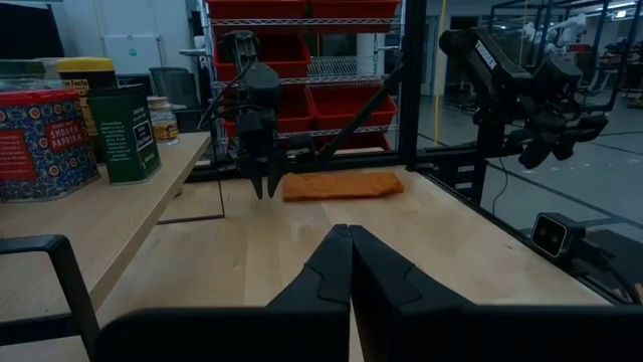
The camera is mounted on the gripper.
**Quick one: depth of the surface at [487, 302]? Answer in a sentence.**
The z-distance from the camera to the surface at [487, 302] is 34 centimeters.

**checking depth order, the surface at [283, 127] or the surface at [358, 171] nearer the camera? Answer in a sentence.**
Of the surface at [283, 127] and the surface at [358, 171], the shallower in depth is the surface at [358, 171].

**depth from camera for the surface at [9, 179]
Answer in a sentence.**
The camera is separated from the surface at [9, 179] by 25 centimeters.

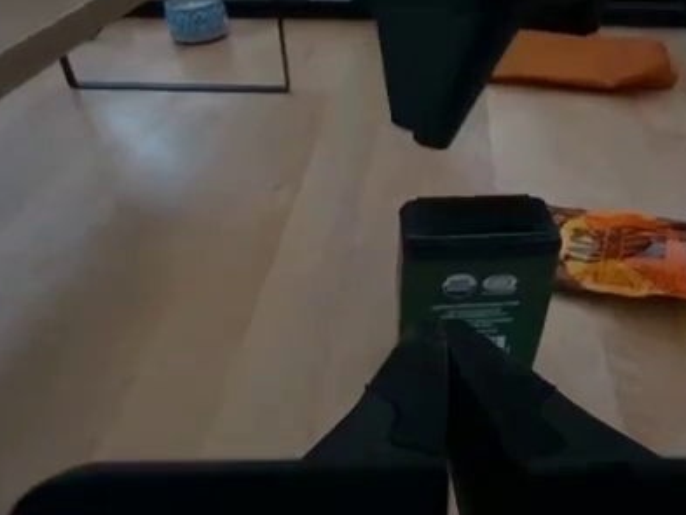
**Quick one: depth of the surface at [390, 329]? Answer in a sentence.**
The z-distance from the camera to the surface at [390, 329] is 28 centimeters.

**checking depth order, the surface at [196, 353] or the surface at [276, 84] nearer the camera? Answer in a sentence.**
Of the surface at [196, 353] and the surface at [276, 84], the shallower in depth is the surface at [196, 353].

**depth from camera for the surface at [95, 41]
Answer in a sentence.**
The camera is separated from the surface at [95, 41] by 62 centimeters.

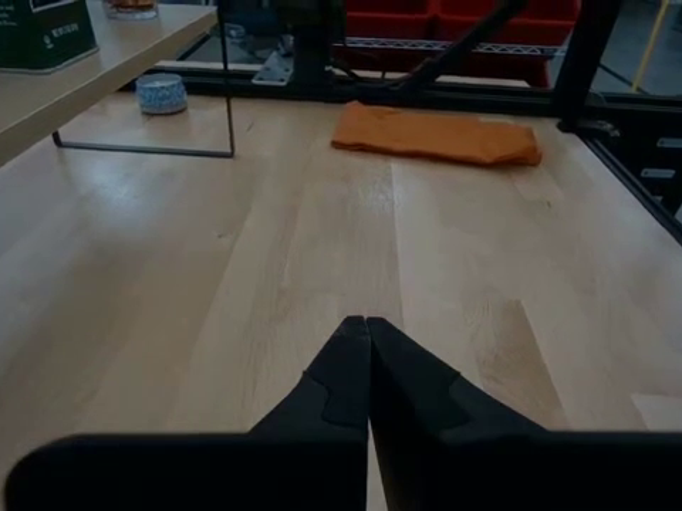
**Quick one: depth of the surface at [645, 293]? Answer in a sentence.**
The z-distance from the camera to the surface at [645, 293] is 34 centimeters.

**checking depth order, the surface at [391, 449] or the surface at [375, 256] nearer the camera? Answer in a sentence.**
Of the surface at [391, 449] and the surface at [375, 256], the shallower in depth is the surface at [391, 449].

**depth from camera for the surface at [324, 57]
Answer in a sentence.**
The camera is separated from the surface at [324, 57] by 63 centimeters.

